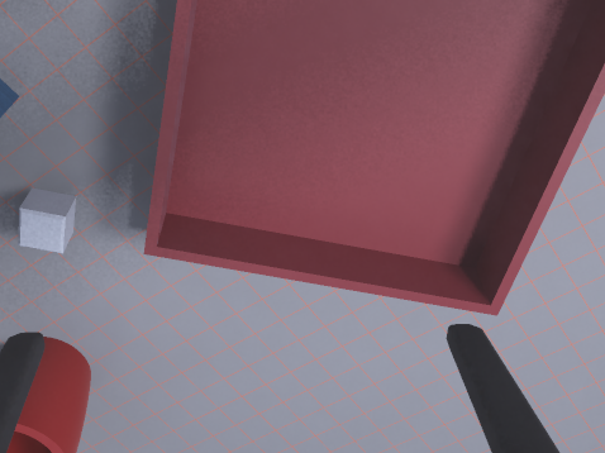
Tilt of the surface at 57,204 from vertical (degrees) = 0°
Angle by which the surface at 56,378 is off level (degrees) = 85°
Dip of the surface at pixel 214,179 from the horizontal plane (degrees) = 0°
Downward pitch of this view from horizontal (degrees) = 58°
